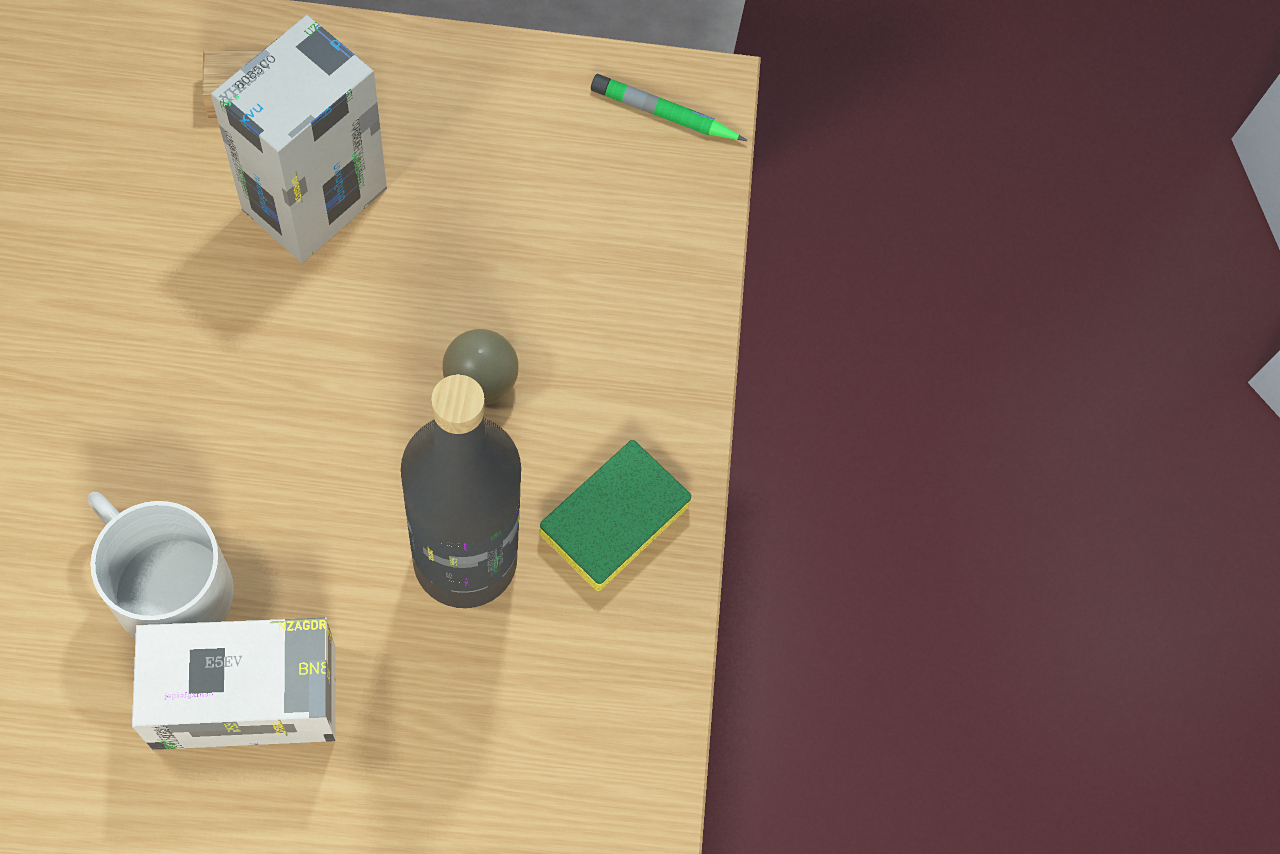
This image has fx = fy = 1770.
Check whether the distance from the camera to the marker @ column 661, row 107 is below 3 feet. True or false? false
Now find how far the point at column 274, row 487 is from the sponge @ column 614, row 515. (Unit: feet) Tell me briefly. Best guess: 0.8 feet.
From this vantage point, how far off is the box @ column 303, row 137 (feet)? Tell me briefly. The camera is 4.0 feet from the box @ column 303, row 137.
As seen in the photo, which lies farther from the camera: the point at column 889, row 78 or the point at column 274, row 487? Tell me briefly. I think the point at column 889, row 78.
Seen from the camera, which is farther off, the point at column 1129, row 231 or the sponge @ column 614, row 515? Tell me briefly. It would be the point at column 1129, row 231.
